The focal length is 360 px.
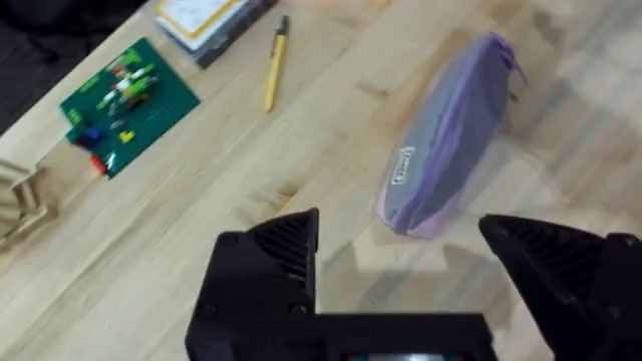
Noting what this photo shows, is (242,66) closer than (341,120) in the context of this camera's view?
No

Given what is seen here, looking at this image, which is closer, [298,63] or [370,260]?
[370,260]

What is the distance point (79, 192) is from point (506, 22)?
0.594 m

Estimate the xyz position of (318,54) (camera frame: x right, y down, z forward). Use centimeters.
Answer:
(0.1, -17.2, 48.5)

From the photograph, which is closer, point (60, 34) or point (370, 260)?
point (370, 260)

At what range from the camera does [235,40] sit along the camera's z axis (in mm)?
513

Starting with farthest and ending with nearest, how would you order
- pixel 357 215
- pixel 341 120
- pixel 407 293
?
pixel 341 120
pixel 357 215
pixel 407 293

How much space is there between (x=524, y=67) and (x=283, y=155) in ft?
1.004

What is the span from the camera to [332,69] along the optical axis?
475 mm

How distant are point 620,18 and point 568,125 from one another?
153 mm

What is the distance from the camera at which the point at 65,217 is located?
1.588ft

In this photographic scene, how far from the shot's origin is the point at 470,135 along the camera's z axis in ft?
1.161

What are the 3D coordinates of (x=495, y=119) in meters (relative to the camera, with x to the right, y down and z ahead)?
(0.184, -0.067, 0.380)

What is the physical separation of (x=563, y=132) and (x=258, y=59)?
15.06 inches

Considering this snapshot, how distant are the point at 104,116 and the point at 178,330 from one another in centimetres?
30.6

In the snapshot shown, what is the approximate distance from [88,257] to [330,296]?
12.26 inches

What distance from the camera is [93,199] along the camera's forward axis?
1.589ft

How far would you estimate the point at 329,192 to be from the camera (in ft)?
1.412

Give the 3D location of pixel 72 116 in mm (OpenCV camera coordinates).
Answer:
(-344, -95, 512)

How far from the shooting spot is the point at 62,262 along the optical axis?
0.466 metres

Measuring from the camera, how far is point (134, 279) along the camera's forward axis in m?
0.442

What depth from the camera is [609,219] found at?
1.225 ft

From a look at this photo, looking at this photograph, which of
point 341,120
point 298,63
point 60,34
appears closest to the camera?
point 341,120
